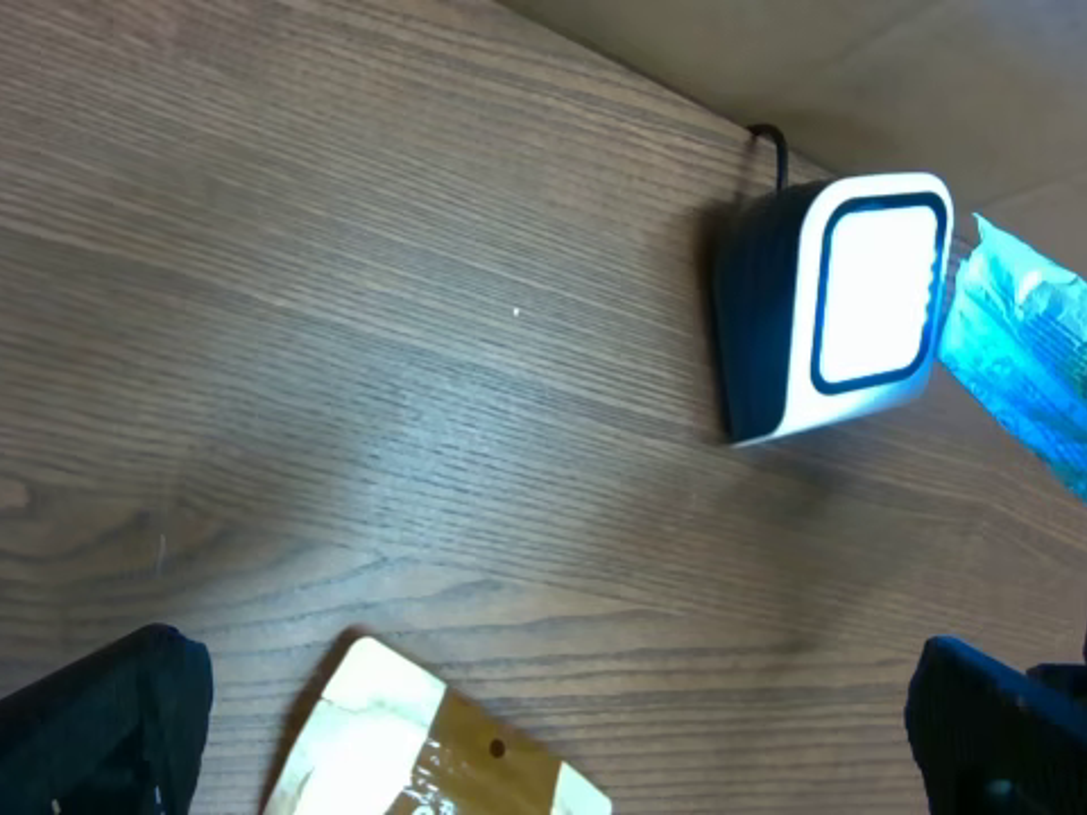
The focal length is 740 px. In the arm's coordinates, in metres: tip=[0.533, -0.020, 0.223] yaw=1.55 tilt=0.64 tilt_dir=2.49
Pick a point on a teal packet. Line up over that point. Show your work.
Teal packet: at (1049, 354)
Spot straight below the gripper: (323, 511)
Error right in the image ≈ 0.249 m
Error up in the image ≈ 0.065 m
Image right, in the arm's axes = (cos(yaw), sin(yaw)) = (cos(1.55), sin(1.55)) = (0.021, 1.000)
Image up, in the arm's axes = (-sin(yaw), cos(yaw)) = (-1.000, 0.021)
Move = error right · image right + error up · image up = 0.249 · (0.021, 1.000) + 0.065 · (-1.000, 0.021) = (-0.060, 0.250) m
Goal = tip + move = (0.533, -0.020) + (-0.060, 0.250) = (0.473, 0.230) m
Length of the move = √((-0.060)² + 0.250²) = 0.257 m
Lined up already (within 0.02 m)? 0.257 ≥ 0.02, so no
